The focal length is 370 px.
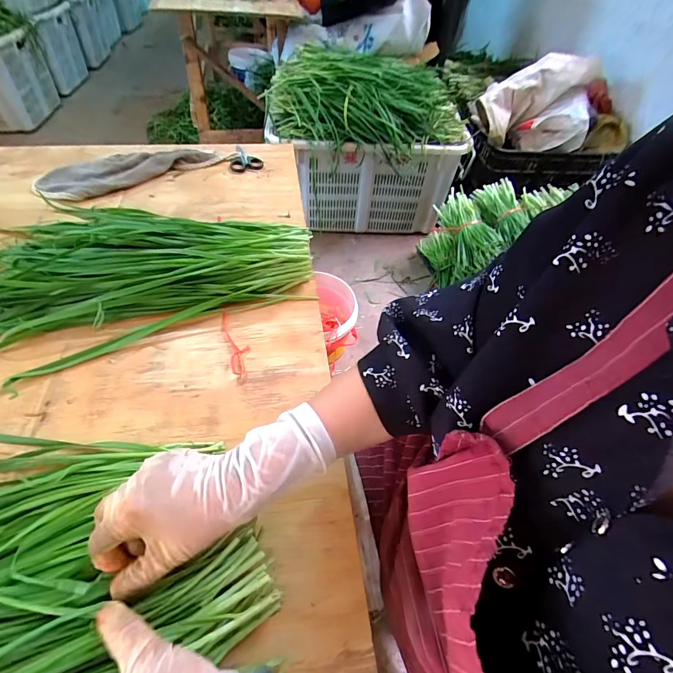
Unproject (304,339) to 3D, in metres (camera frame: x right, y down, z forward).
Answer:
(-0.041, 0.004, 0.466)

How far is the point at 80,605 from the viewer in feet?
0.852

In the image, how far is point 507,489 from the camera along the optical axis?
19.3 centimetres

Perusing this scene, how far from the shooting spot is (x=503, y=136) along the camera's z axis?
4.760 feet

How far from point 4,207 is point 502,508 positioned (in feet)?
2.663

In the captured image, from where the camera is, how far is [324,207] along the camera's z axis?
143.4 cm

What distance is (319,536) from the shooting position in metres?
0.327

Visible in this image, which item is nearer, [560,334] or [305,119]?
[560,334]

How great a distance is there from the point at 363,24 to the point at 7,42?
1.590m

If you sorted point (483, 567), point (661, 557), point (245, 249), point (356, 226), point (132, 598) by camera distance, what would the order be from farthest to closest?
point (356, 226), point (245, 249), point (132, 598), point (483, 567), point (661, 557)

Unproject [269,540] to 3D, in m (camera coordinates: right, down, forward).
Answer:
(-0.058, 0.179, 0.321)

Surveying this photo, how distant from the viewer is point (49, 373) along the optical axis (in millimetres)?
411

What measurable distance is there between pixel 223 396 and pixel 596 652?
13.91 inches

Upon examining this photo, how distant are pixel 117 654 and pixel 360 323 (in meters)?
1.018

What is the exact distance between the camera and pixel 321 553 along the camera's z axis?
12.53 inches

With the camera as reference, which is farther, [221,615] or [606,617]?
[221,615]

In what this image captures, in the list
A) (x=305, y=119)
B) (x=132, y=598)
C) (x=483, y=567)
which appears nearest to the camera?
(x=483, y=567)

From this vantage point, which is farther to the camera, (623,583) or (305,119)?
(305,119)

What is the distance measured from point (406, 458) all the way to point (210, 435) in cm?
20.3

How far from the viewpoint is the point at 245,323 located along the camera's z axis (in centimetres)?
47.6

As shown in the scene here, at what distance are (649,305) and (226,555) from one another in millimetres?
322

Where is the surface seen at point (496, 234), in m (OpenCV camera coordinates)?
(0.506, -0.324, 1.161)

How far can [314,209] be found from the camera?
1.438 meters
